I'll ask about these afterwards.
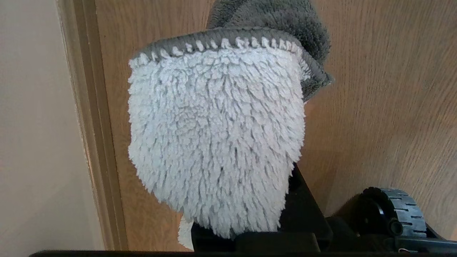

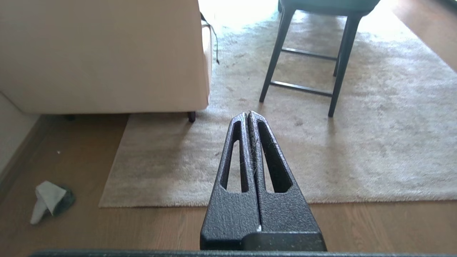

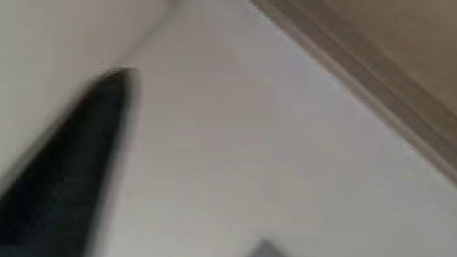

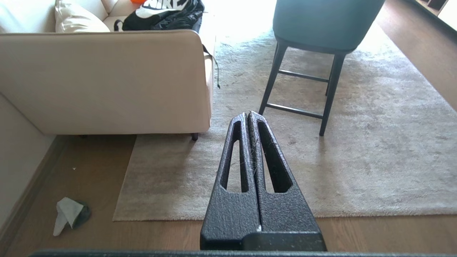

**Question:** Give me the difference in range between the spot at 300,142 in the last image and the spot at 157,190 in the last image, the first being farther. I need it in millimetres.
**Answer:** 174 millimeters

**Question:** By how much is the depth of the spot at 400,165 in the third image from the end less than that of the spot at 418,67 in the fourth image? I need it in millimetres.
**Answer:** 717 millimeters

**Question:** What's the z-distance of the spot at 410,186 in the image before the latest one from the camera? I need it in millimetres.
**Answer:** 685 millimeters

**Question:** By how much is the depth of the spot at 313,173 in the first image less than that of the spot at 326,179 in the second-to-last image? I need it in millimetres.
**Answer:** 167 millimeters

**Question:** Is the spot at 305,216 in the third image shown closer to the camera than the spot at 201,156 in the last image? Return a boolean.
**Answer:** true

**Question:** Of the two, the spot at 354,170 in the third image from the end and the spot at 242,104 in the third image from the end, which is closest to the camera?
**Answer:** the spot at 354,170 in the third image from the end

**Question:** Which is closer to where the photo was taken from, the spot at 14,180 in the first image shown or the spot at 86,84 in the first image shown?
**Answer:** the spot at 14,180 in the first image shown

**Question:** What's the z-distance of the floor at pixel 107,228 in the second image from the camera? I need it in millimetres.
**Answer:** 867 millimeters

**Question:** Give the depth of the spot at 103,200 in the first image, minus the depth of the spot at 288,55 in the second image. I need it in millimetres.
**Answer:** -1063 millimeters

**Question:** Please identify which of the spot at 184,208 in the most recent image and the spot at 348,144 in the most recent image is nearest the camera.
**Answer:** the spot at 184,208 in the most recent image

